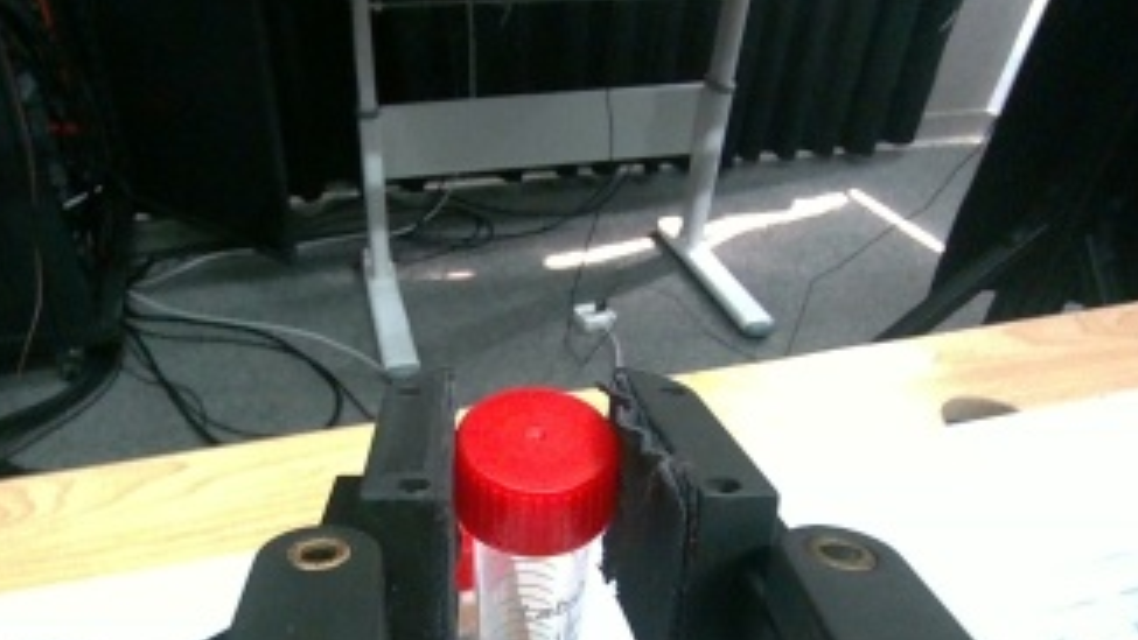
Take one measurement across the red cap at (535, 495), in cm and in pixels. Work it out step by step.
Physical size ~ 2.0 cm
Opposite edges: (535, 389), (535, 554)
Size in the image = 554 - 389 = 165 px
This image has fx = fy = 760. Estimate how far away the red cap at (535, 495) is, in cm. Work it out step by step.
Distance = focal length * physical size / size in the image = 760 * 2.0 / 165 = 9.2 cm
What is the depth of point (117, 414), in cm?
138.3
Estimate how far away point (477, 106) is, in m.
1.547
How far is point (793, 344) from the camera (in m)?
1.534
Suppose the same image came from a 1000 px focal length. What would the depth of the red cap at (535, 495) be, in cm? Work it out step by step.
Distance = focal length * physical size / size in the image = 1000 * 2.0 / 165 = 12.1 cm
